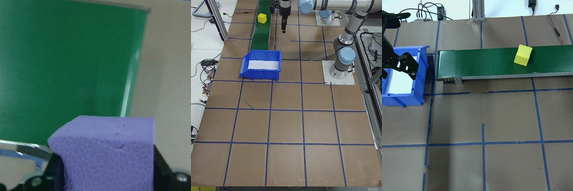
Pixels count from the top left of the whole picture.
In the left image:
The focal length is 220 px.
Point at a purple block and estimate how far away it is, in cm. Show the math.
Position in the image: (106, 152)
Edges: (55, 153), (157, 153)
Apparent size = 157 - 55 = 102 px
Real size: about 6.4 cm
Depth = focal length * real size / apparent size = 220 * 6.4 / 102 = 13.8 cm
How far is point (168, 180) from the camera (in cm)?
11.1
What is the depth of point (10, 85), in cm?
22.1
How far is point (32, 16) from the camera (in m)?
0.21
